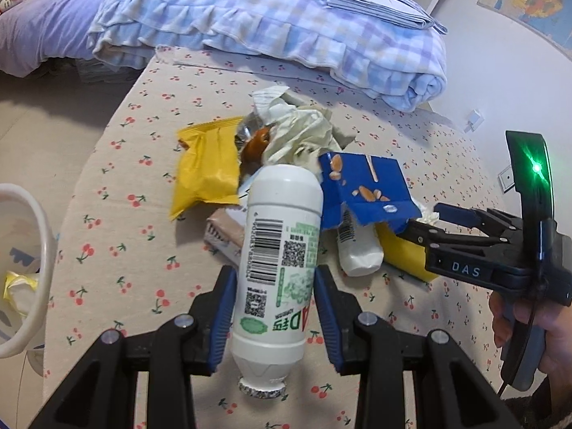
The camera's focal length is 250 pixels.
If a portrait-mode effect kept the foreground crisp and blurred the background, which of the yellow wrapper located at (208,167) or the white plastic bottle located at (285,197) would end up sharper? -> the white plastic bottle
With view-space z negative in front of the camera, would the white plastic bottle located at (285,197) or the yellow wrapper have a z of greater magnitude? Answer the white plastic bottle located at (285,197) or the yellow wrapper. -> the yellow wrapper
